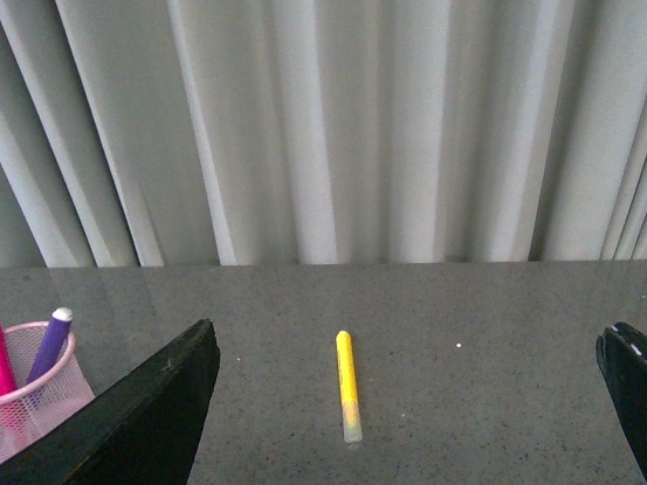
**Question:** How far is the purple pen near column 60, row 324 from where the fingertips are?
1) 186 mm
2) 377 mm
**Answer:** 2)

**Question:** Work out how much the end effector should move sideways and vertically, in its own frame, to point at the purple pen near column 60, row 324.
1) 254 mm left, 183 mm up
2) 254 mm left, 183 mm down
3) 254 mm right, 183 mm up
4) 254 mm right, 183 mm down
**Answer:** 2)

